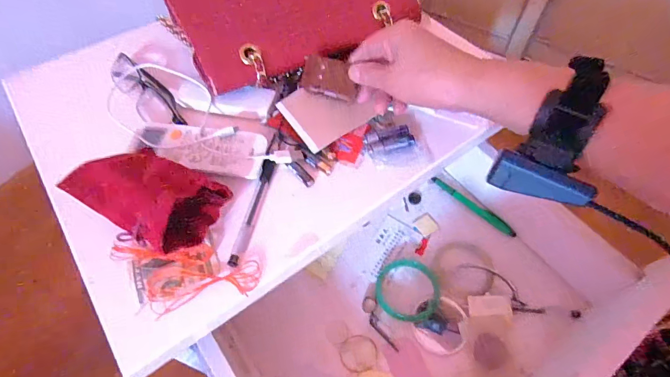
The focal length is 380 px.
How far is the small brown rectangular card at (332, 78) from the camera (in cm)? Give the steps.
Edges: (301, 74), (358, 89)
True span parallel to the image plane: about 5.7 cm
Span in the image = sqrt((358 - 301)^2 + (89 - 74)^2) = 59 px
Depth = focal length * true span / span in the image = 380 * 5.7 / 59 = 36.7 cm
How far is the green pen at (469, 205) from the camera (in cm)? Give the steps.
Edges: (432, 177), (516, 236)
True span parallel to the image plane: about 14.0 cm
Span in the image = sqrt((516 - 432)^2 + (236 - 177)^2) = 103 px
Depth = focal length * true span / span in the image = 380 * 14.0 / 103 = 51.7 cm
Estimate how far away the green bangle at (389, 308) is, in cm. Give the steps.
Edges: (375, 290), (440, 290)
True span parallel to the image plane: about 7.9 cm
Span in the image = 440 - 375 = 65 px
Depth = focal length * true span / span in the image = 380 * 7.9 / 65 = 46.2 cm
